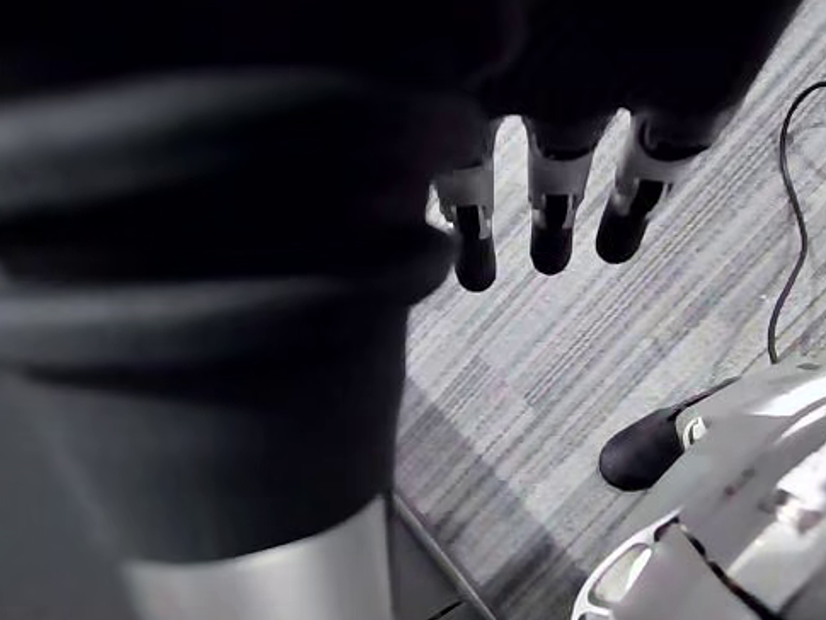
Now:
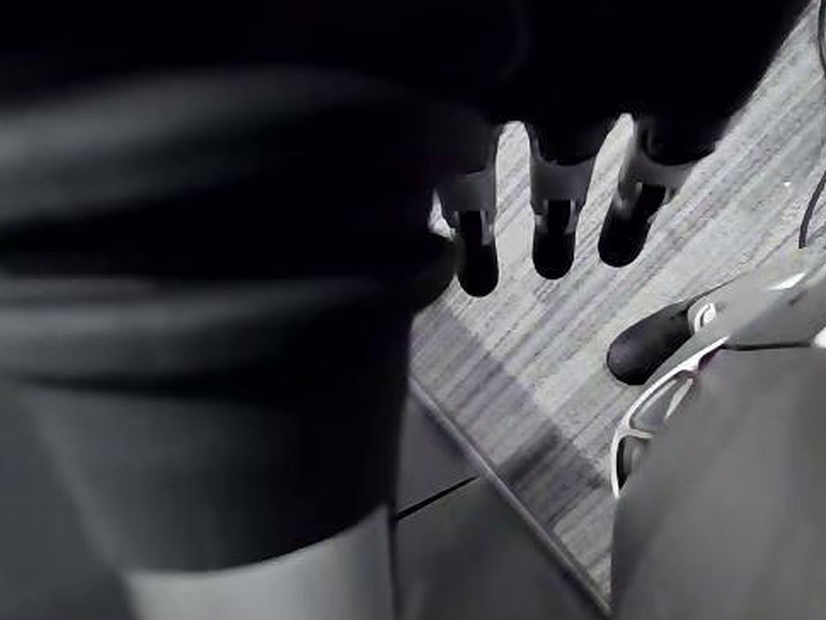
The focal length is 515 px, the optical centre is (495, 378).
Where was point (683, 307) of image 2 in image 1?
[672, 413]
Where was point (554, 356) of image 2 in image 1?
[545, 460]
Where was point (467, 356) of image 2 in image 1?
[458, 460]
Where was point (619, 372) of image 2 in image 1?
[611, 477]
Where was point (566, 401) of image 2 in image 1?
[559, 507]
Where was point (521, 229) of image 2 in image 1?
[511, 336]
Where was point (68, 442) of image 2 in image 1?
on the gripper
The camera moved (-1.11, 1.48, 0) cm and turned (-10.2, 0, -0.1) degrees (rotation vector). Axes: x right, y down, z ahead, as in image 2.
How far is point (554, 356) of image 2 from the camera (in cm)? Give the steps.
In image 1: (545, 460)
Lens distortion: small
Without the rotation = (545, 460) rotated by (10.2, 0, 0.1) degrees = (544, 368)
Disparity in y = 368 - 356 = 12 px
Pixels from centre = 368 - 378 = -10 px
Depth = (focal length * move down - pixels from centre * move ahead) / disparity = (515 * 1.48 - (-10) * 0) / 12 = (762.2 - 0) / 12 = 762.2 / 12 = 63.5 cm
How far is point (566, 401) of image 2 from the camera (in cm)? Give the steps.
In image 1: (559, 507)
Lens distortion: small
Without the rotation = (559, 507) rotated by (10.2, 0, 0.1) degrees = (557, 413)
Disparity in y = 413 - 401 = 12 px
Pixels from centre = 413 - 378 = 35 px
Depth = (focal length * move down - pixels from centre * move ahead) / disparity = (515 * 1.48 - 35 * 0) / 12 = (762.2 - 0) / 12 = 762.2 / 12 = 63.5 cm
